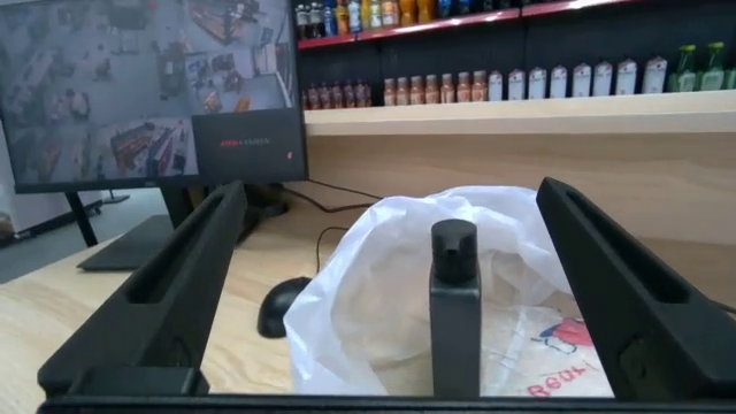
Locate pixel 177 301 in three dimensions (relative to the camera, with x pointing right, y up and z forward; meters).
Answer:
(-0.038, -0.019, 0.077)

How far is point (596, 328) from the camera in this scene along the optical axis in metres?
0.092

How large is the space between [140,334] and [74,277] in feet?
2.118

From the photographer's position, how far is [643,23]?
5.415 ft

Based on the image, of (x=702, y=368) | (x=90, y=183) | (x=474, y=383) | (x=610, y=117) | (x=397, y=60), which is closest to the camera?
(x=702, y=368)

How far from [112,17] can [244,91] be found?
219mm

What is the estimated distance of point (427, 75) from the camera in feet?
6.828

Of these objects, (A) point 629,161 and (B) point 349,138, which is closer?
(A) point 629,161

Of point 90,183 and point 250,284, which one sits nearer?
point 250,284

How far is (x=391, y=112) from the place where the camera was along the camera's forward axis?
561 millimetres

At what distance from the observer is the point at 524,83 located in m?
1.806

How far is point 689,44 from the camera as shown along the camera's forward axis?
161.3cm

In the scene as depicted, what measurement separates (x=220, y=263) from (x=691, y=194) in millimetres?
565

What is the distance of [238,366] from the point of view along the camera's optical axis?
366 millimetres

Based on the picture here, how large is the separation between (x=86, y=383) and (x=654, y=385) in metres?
0.100

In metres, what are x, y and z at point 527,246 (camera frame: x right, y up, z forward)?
(0.158, -0.039, 0.370)

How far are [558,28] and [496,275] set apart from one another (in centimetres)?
181.8

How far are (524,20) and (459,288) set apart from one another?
1948mm

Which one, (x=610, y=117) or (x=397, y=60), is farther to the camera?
(x=397, y=60)

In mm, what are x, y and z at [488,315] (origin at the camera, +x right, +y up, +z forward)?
(124, -110, 383)

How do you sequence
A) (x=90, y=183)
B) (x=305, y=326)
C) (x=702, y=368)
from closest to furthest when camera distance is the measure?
(x=702, y=368), (x=305, y=326), (x=90, y=183)

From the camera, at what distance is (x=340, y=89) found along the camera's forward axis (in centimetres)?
206.9

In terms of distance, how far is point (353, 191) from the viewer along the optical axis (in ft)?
2.186
